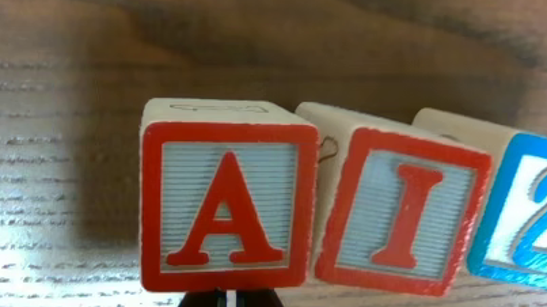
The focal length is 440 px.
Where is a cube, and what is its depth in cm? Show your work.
Location: (230, 150)
Edge pixels: (142, 194), (314, 197)
Span in pixels = sqrt((314 - 142)**2 + (197 - 194)**2) = 172 px
Physical span ~ 2.9 cm
Distance = focal length * physical span / span in pixels = 440 * 2.9 / 172 = 7.4 cm
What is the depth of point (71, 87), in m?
0.095
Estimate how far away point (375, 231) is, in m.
0.079
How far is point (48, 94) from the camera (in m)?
0.095
